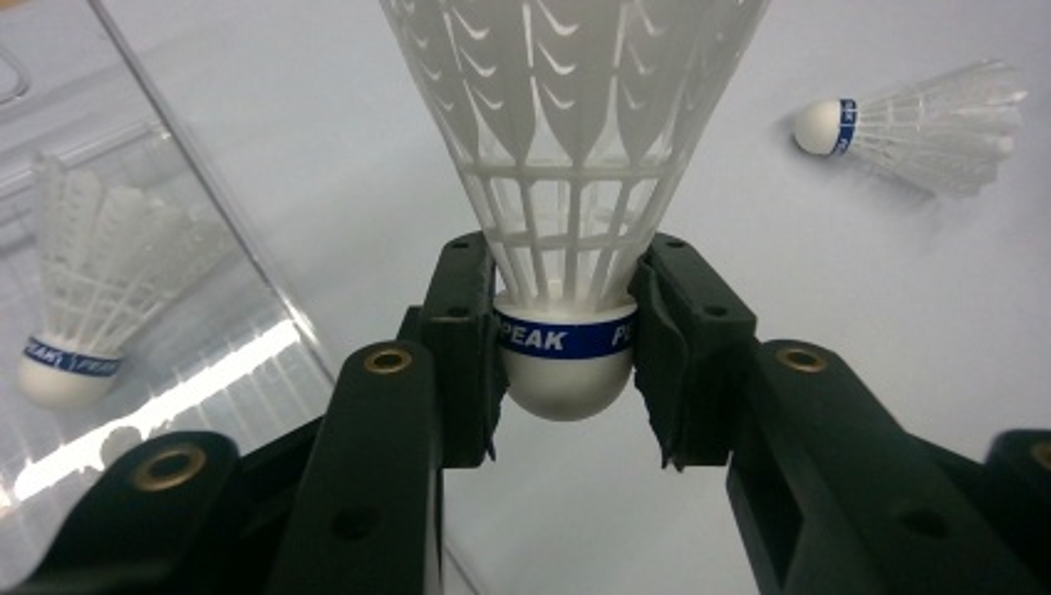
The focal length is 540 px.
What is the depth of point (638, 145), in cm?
7.3
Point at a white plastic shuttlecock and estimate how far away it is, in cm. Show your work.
Position in the image: (933, 130)
Edge pixels: (903, 89), (928, 190)
Span in the image = √((928 − 903)² + (190 − 89)²) = 104 px
Actual span ≈ 4.9 cm
Depth = focal length × actual span ÷ span in the image = 540 × 4.9 ÷ 104 = 25.4 cm
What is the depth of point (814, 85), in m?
0.289
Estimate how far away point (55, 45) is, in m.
0.241
